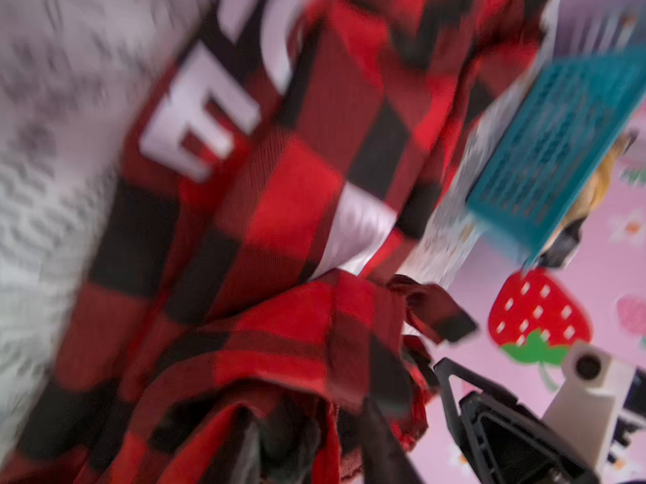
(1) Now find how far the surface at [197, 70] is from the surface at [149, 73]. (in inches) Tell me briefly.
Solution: The distance of the surface at [149, 73] from the surface at [197, 70] is about 0.6 inches.
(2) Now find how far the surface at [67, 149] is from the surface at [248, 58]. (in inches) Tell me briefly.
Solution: The distance of the surface at [248, 58] from the surface at [67, 149] is about 2.6 inches.
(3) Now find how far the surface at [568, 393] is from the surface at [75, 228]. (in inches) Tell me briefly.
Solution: The distance of the surface at [75, 228] from the surface at [568, 393] is about 12.4 inches.
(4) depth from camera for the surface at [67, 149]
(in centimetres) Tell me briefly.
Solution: The distance from the camera to the surface at [67, 149] is 8.2 centimetres.
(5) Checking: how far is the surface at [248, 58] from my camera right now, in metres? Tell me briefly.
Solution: The camera sees the surface at [248, 58] at a depth of 0.104 metres.
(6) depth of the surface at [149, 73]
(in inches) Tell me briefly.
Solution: The surface at [149, 73] lies at roughly 3.5 inches from the camera.
